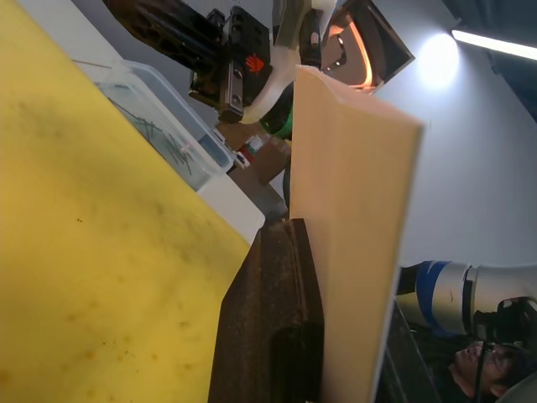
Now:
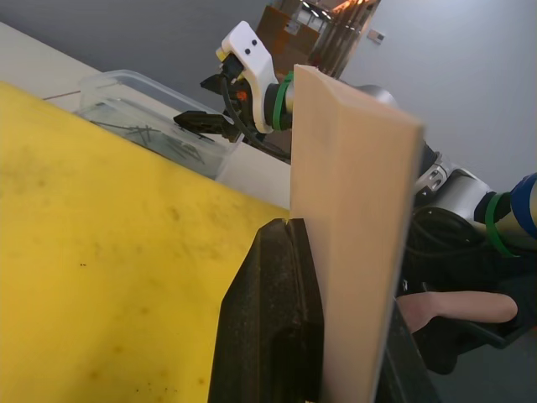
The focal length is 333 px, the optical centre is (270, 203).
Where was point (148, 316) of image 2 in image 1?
[123, 286]
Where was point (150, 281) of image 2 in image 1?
[130, 257]
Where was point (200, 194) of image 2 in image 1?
[182, 199]
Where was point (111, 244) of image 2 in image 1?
[104, 212]
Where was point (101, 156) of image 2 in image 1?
[111, 132]
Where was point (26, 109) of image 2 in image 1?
[57, 64]
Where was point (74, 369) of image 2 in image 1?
[56, 307]
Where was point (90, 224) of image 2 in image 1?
[91, 187]
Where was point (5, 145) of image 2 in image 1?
[34, 88]
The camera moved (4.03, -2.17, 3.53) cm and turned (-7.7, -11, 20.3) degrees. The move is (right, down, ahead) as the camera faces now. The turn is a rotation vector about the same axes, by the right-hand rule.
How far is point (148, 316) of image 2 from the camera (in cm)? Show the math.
Match in image 1: (123, 286)
Lens distortion: small
With the camera's turn undone = (123, 286) rotated by (7.7, 11, -20.3) degrees = (223, 268)
Disparity in x = 223 - 148 = 75 px
Pixels from centre = 223 - 270 = -47 px
Depth = (focal length * move right - pixels from centre * move ahead) / disparity = (333 * 4.03 - (-47) * 3.53) / 75 = (1341.99 - (-165.91)) / 75 = 1507.9 / 75 = 20.1 cm
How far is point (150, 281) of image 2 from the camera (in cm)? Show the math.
Match in image 1: (130, 257)
Lens distortion: small
With the camera's turn undone = (130, 257) rotated by (7.7, 11, -20.3) degrees = (219, 242)
Disparity in x = 219 - 150 = 69 px
Pixels from centre = 219 - 270 = -51 px
Depth = (focal length * move right - pixels from centre * move ahead) / disparity = (333 * 4.03 - (-51) * 3.53) / 69 = (1341.99 - (-180.03)) / 69 = 1522.02 / 69 = 22.1 cm
